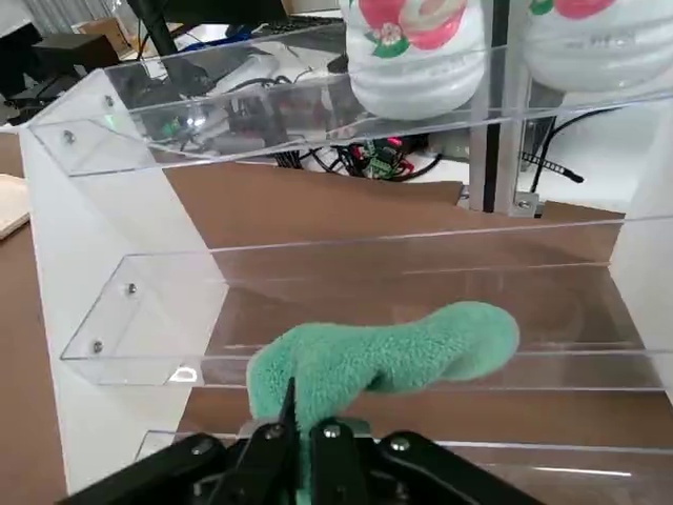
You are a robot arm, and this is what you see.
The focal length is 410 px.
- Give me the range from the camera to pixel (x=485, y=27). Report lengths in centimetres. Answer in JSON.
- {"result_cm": 17.7}
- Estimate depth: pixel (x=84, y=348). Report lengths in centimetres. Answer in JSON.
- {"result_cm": 23.1}
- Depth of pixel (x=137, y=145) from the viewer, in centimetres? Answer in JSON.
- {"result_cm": 22.0}
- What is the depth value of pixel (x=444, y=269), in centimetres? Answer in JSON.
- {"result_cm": 36.7}
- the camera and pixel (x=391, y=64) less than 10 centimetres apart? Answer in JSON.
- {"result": false}
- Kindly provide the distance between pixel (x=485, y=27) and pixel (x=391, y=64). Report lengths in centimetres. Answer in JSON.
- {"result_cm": 4.6}
